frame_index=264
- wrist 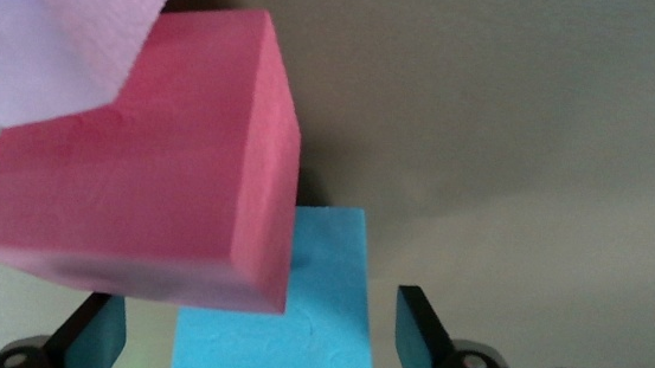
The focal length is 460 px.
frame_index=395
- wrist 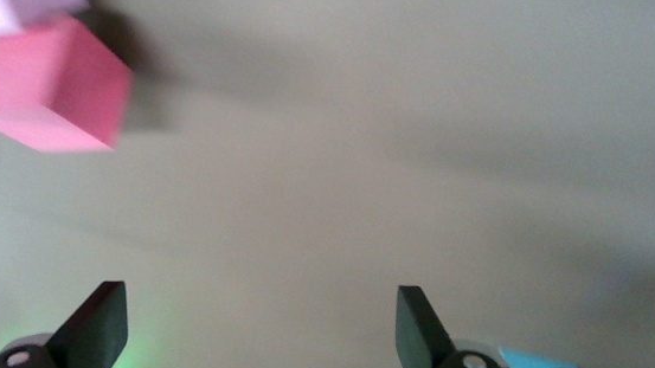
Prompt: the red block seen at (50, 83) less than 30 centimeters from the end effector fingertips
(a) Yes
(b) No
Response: (a)

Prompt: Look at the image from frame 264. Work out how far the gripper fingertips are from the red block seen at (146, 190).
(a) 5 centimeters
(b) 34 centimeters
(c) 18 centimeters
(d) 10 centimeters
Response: (d)

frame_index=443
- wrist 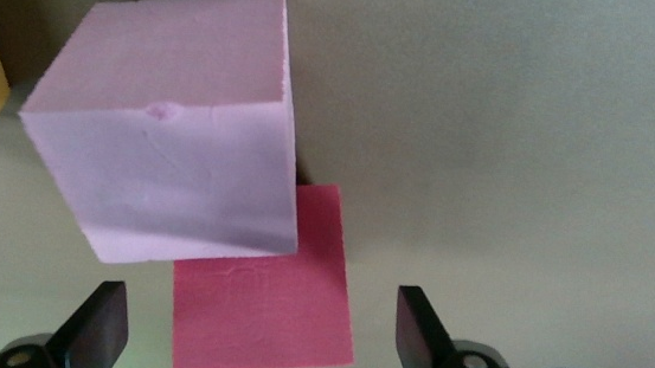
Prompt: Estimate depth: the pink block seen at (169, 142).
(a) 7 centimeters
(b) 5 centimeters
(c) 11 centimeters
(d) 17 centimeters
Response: (c)

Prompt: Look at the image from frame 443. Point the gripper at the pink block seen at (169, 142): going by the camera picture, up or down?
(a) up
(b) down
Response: (a)

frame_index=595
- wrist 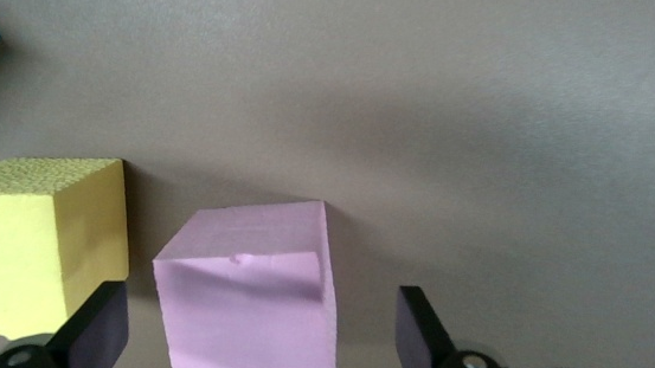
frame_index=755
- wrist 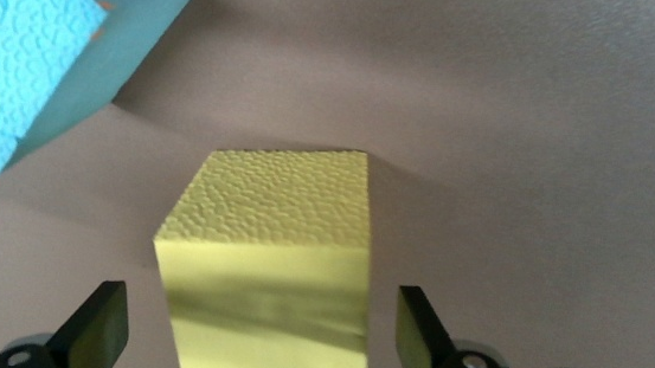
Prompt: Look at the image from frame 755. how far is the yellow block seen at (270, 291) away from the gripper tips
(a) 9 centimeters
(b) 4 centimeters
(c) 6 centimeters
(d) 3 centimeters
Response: (b)

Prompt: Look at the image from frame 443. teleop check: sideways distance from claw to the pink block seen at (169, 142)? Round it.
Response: 2 centimeters to the left.

